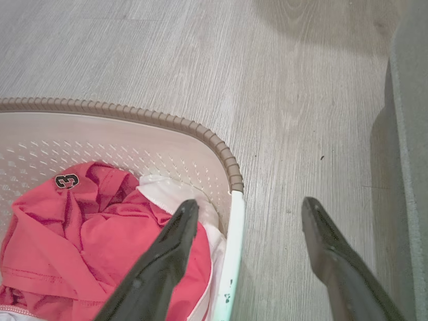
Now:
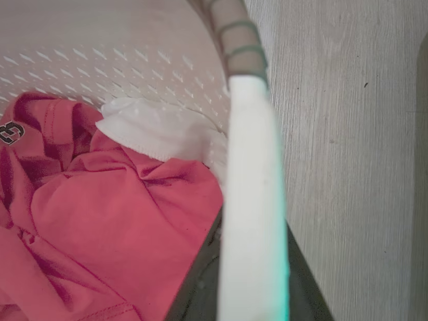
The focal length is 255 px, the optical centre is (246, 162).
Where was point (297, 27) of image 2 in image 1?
[258, 100]
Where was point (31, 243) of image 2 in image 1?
moved
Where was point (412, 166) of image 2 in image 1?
[371, 245]
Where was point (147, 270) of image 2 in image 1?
out of view
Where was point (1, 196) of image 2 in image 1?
moved
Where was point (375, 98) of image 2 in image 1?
[331, 171]
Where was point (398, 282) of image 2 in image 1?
out of view
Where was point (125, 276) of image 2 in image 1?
out of view
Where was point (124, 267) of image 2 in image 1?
out of view
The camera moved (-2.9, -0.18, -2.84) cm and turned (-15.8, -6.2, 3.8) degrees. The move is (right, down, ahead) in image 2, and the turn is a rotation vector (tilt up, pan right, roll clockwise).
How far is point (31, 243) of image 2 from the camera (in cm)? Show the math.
Same point in image 1: it moved, so can't triangulate
Depth by eye: about 15.8 cm
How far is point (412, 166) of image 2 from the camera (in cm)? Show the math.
Same point in image 1: (371, 245)
Lens distortion: small
Corrected for the turn = (371, 245) rotated by (15.8, 6.2, -3.8) degrees = (404, 165)
Parallax in x = 404 - 412 = -8 px, too small to triangulate
Depth by eye: about 34.3 cm
